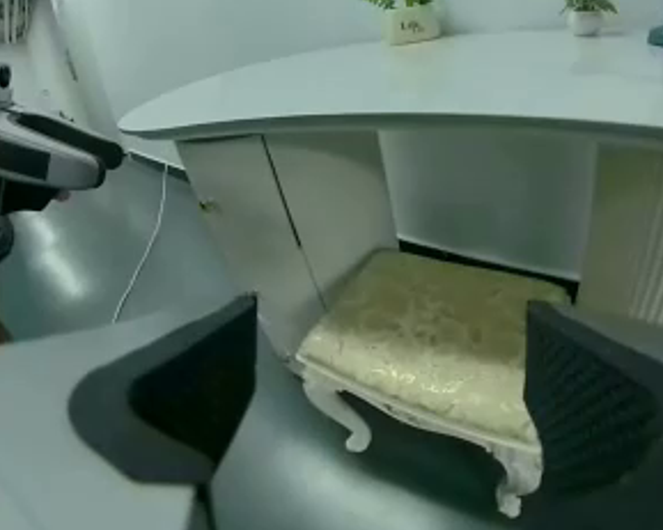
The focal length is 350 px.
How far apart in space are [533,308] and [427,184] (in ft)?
3.104

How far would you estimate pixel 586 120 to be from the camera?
0.613 feet

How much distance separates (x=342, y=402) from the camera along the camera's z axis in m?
0.687

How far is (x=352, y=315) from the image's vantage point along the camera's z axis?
22.47 inches

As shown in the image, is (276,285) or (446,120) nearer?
(446,120)

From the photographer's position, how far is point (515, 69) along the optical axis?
0.307 metres

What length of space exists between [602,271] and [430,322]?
24.8 cm

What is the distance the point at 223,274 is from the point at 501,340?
119.2cm

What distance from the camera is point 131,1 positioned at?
1.458 meters

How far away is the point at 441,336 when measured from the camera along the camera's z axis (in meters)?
0.493

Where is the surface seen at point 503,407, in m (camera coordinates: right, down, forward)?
(0.193, 0.180, 0.398)

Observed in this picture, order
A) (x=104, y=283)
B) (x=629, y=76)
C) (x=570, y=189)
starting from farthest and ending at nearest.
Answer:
(x=104, y=283)
(x=570, y=189)
(x=629, y=76)

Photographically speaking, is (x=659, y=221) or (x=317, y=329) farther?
(x=317, y=329)

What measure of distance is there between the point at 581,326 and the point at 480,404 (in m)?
0.391

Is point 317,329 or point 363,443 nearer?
point 317,329

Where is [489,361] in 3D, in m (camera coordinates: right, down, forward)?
(0.198, 0.135, 0.442)

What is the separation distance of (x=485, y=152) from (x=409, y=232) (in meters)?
0.431

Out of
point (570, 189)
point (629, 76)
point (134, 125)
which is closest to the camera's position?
point (629, 76)

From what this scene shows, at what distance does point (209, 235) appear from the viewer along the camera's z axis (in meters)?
1.696

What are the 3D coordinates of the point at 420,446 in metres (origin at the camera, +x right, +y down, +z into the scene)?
(0.187, 0.423, 0.797)

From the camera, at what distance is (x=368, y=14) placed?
717mm

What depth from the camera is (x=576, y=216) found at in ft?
2.416

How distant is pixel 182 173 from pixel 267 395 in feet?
5.692
